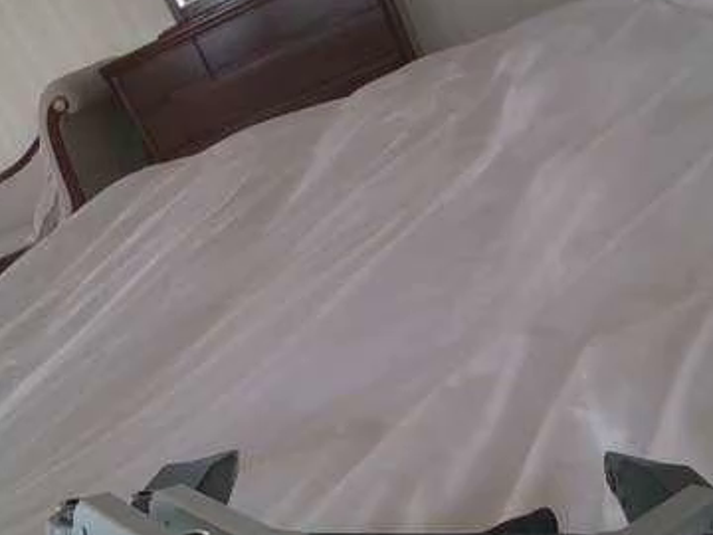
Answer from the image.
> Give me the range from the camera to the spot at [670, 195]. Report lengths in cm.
50.7 centimeters
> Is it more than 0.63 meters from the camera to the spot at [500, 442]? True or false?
False
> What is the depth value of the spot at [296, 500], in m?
0.402 meters
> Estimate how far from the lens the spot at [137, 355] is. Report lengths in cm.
66.5 centimeters
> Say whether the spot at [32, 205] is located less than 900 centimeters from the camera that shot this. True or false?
True
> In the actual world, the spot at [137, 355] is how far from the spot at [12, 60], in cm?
340.1 centimeters
